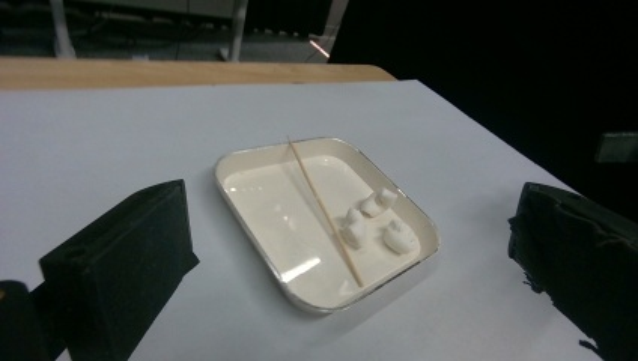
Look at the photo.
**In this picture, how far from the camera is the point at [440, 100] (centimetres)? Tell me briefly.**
Maybe 57.2 cm.

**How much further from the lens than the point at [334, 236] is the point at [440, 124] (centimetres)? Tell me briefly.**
The point at [440, 124] is 23.6 cm farther back.

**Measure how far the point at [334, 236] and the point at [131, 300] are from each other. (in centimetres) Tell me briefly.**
About 20.0 cm apart.

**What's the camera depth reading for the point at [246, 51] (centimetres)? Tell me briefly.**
Its depth is about 197.1 cm.

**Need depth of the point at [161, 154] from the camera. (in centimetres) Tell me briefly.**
Roughly 26.6 cm.

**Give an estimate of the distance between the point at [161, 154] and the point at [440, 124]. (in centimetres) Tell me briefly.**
My estimate is 39.0 cm.

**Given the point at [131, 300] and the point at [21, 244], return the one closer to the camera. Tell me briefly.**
I'd say the point at [131, 300].

